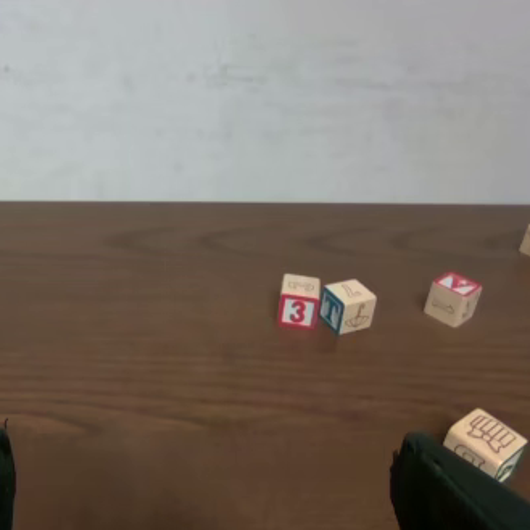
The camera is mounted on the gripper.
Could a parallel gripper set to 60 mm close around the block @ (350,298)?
yes

